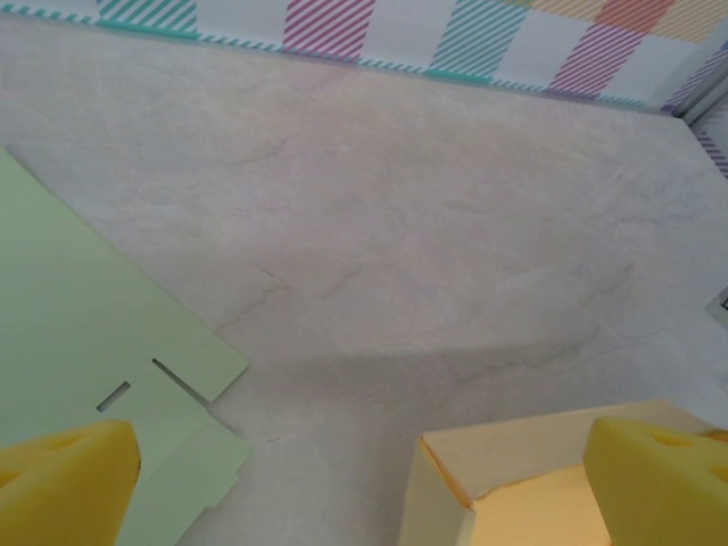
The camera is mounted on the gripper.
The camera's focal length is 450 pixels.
What's the camera depth reading for the spot at pixel <615, 56>? Measure in centimeters. Just the number.
56.4
How far is the spot at pixel <152, 337> from where the picture was taken? Measure in centimeters. Just the number.
27.5
Along the camera's depth axis, how much farther is the spot at pixel <209, 193> than the spot at pixel <81, 375>? Measure in centimeters. Just the number.
9.0
Can you see whether the spot at pixel <332, 60> or the spot at pixel <100, 332> is farther from the camera?
spot at pixel <332, 60>
What is the distance between the camera and the spot at pixel <48, 339>? Measure in centimeters. Just the number.
25.9
Can you estimate how far the spot at pixel <81, 375> is from the spot at pixel <615, 56>? Measure in centimeters. Just the number.
66.9
Between the spot at pixel <48, 339> and the spot at pixel <100, 332>, what's the distance? Measure in centimeters. Just the number.
2.7
